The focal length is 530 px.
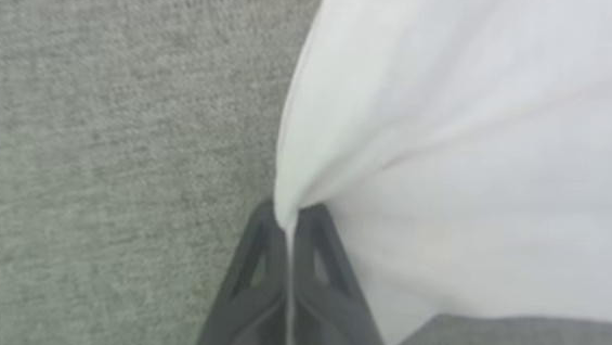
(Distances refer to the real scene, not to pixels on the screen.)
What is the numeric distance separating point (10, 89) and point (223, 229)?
0.167 feet

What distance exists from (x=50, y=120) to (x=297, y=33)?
5.2 cm

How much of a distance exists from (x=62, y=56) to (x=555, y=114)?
0.10 m

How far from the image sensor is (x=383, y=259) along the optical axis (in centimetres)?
9.8

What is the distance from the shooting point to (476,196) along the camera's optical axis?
9.6 centimetres

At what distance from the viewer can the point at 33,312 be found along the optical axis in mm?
104

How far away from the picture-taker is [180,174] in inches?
4.06

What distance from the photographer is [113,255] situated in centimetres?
10.3

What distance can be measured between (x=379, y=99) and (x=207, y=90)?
0.03 metres

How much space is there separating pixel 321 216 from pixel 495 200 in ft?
0.10

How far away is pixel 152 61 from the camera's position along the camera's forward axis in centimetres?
10.4

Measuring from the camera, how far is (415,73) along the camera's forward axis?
0.307 feet

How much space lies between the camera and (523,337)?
0.337 feet

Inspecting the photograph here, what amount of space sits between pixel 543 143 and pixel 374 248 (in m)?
0.04

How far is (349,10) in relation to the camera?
0.10 meters

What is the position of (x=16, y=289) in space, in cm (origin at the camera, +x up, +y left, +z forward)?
(-2.3, 5.7, 10.4)

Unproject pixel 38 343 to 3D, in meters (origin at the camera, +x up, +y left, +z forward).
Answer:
(-0.034, 0.053, 0.104)

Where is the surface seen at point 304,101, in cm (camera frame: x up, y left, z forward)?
(1.3, 0.0, 9.6)
